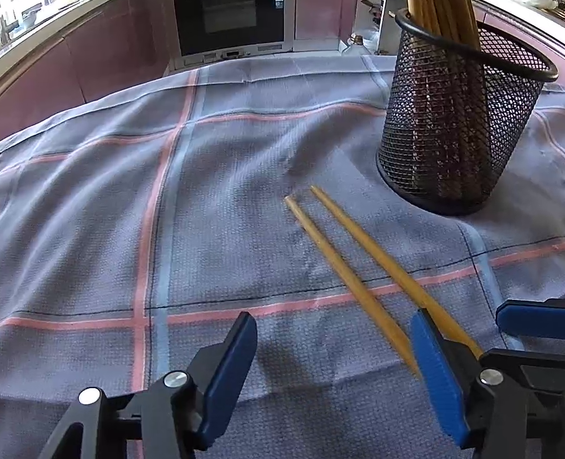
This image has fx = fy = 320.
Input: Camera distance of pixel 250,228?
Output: ~0.161 m
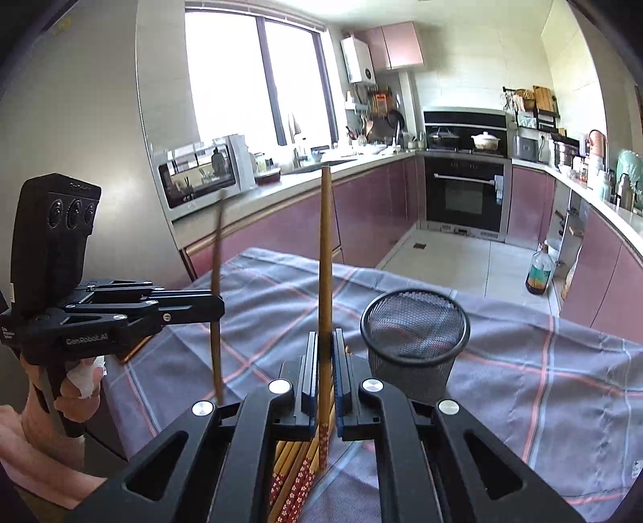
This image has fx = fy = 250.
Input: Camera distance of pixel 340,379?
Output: ~0.085 m
